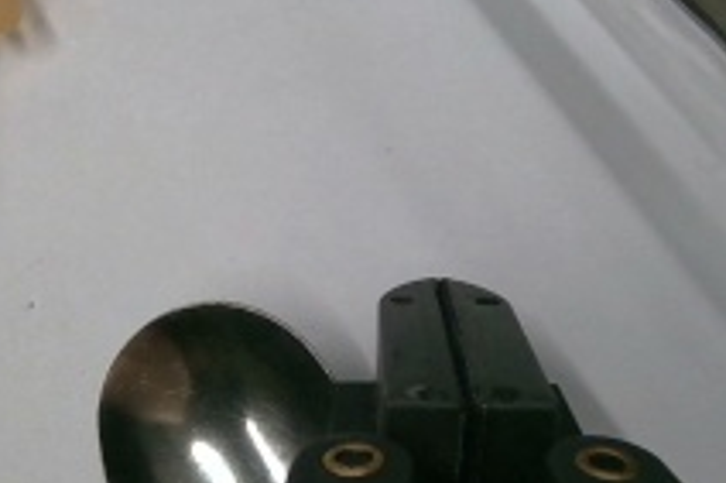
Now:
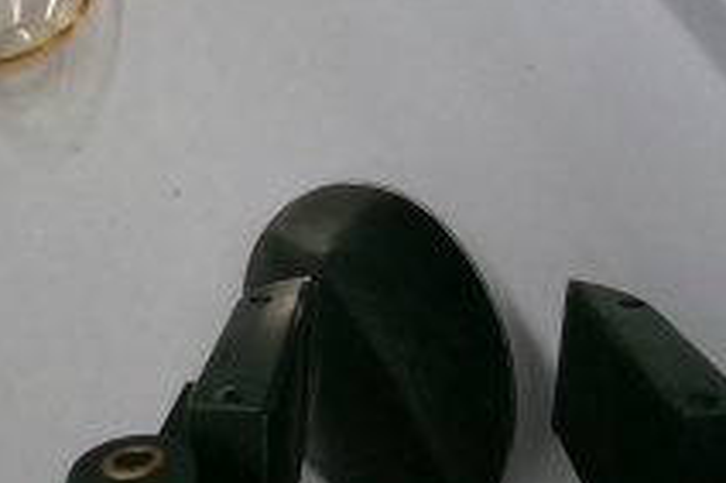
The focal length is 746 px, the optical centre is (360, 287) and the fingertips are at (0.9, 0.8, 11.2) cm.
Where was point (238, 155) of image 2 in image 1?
[92, 263]
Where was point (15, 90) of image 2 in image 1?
out of view
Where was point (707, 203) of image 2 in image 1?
[571, 289]
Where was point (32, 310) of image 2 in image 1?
out of view
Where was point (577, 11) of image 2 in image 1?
[439, 87]
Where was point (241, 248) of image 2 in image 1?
[95, 366]
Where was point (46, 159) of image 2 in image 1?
out of view
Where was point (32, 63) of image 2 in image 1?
out of view
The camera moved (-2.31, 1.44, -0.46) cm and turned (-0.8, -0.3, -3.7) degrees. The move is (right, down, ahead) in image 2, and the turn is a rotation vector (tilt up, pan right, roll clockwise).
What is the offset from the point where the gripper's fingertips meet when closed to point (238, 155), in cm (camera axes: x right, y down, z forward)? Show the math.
Same point in image 1: (92, 263)
Lens distortion: small
Corrected for the turn = (92, 263) rotated by (0.8, 0.3, 3.7) degrees = (99, 236)
Shift in x = 99 - 238 = -139 px
Pixels from centre = 99 - 360 = -261 px
Depth = (focal length * move right - pixels from centre * move ahead) / shift = (746 * (-2.31) - (-261) * (-0.46)) / (-139) = (-1723.26 - 120.06) / (-139) = -1843.32 / (-139) = 13.3 cm
Right of the camera = (x - centre x) * depth / focal length = (238 - 360) * 13.3 / 746 = -2.2 cm
Down from the camera = (y - centre y) * depth / focal length = (155 - 287) * 13.3 / 746 = -2.4 cm
From the fingertips = (right, down, depth) - fingertips = (-2.2, -2.4, 13.3) - (0.9, 0.8, 11.2) = (-3.1, -3.2, 2.1) cm
If I closed now, would that point be between the fingertips? no
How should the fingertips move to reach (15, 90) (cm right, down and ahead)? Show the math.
Same point in image 1: out of view, so can't triangulate
Depth by eye ~ 14.2 cm
Right of the camera = (x - centre x) * depth / focal length = (15 - 360) * 14.2 / 746 = -6.6 cm
Down from the camera = (y - centre y) * depth / focal length = (90 - 287) * 14.2 / 746 = -3.7 cm
From the fingertips = (right, down, depth) - fingertips = (-6.6, -3.7, 14.2) - (0.9, 0.8, 11.2) = (-7.5, -4.5, 3.0) cm
If I closed now, would that point be between the fingertips? no
